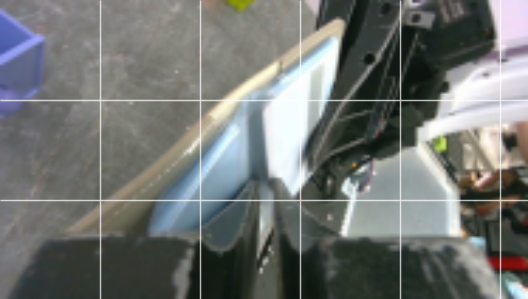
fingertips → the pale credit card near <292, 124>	37mm
